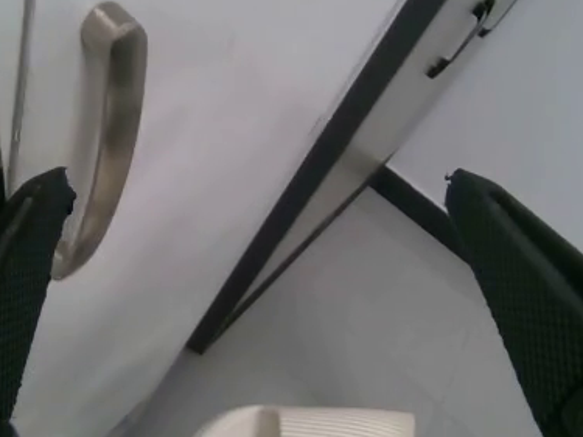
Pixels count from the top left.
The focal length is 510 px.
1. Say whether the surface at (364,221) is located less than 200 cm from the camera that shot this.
Yes
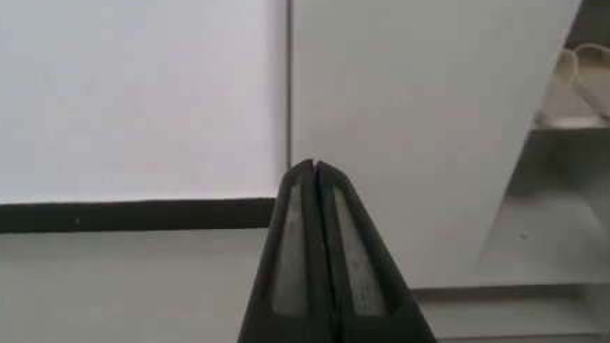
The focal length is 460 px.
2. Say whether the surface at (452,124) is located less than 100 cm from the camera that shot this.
Yes
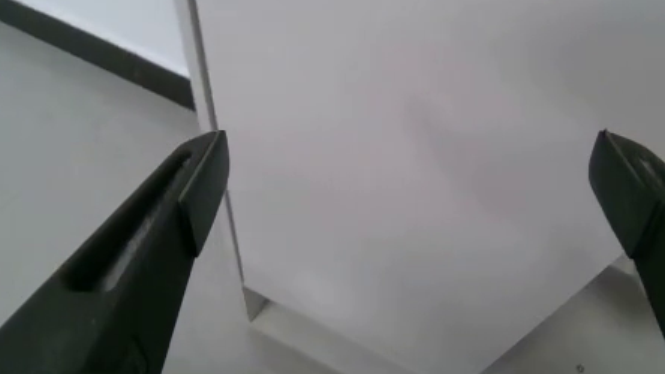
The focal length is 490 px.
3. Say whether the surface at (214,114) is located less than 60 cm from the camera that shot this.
Yes
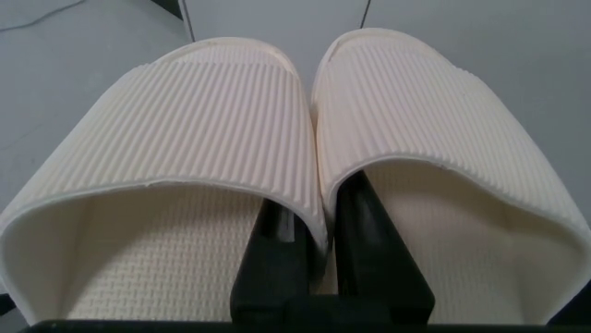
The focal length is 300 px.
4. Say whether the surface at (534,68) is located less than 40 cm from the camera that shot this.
Yes
